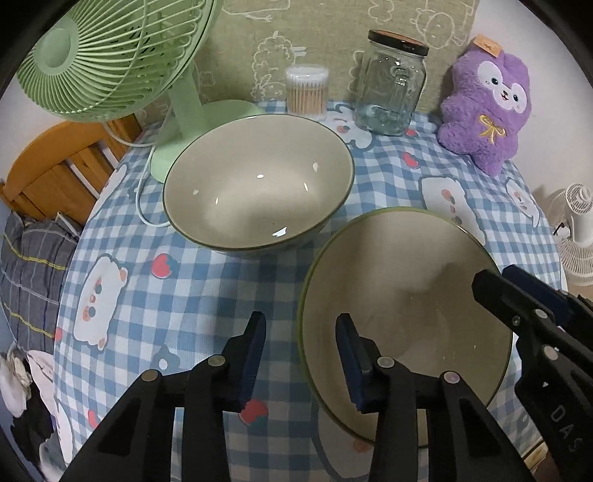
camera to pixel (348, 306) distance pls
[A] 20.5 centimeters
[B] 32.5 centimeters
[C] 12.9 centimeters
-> C
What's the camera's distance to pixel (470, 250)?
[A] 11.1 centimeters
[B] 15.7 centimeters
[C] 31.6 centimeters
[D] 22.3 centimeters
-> A
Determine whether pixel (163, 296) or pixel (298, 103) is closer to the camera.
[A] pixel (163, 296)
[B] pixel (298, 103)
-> A
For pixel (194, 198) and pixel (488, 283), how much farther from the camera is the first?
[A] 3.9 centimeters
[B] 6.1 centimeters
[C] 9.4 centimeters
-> B
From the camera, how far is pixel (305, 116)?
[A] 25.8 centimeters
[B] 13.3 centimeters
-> A
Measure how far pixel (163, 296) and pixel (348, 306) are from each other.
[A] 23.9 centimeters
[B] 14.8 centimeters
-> B
